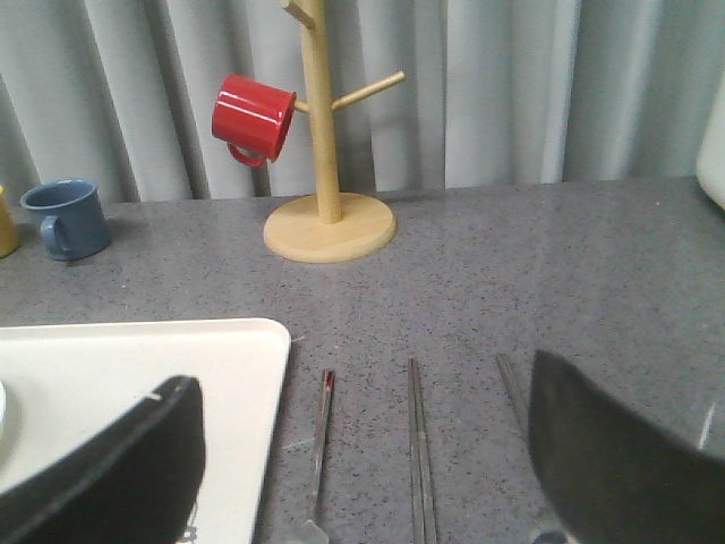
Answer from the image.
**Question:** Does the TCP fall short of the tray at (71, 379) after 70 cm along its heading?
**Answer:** No

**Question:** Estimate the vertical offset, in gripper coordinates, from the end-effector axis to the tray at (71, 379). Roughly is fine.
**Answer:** Down by 17 cm

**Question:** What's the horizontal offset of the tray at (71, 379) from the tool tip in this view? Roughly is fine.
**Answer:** Left by 23 cm

